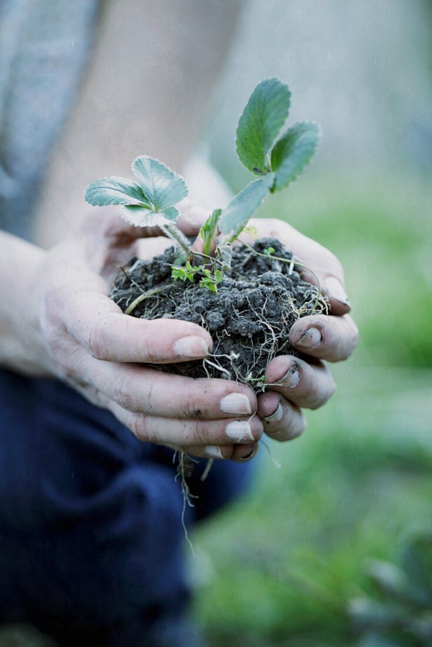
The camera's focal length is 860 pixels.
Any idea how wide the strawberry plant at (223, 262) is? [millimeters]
A gripper closing on the strawberry plant at (223, 262) needs an opening of about 116 mm.

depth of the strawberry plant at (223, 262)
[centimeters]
The strawberry plant at (223, 262) has a depth from the camera of 41.6 cm.

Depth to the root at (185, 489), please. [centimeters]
Seen from the camera, the root at (185, 489) lies at a depth of 45.7 cm.

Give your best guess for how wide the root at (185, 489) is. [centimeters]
Measured across, the root at (185, 489) comes to 0.3 cm.

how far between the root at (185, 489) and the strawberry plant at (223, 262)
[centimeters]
A string stretched from the root at (185, 489) to the strawberry plant at (223, 262) would measure 12.6 cm.

